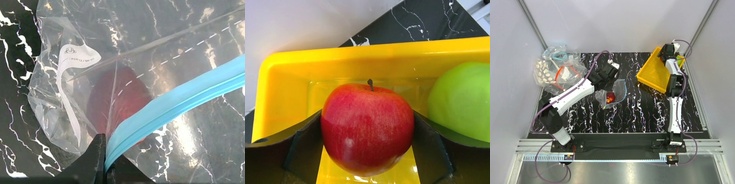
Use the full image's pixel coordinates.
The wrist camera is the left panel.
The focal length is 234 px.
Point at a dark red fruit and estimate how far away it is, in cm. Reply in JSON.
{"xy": [118, 100], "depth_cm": 29.0}
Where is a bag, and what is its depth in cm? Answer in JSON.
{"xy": [168, 32], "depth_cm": 29.1}
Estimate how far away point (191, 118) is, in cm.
31.1
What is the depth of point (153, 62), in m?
0.298
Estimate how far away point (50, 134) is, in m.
0.330
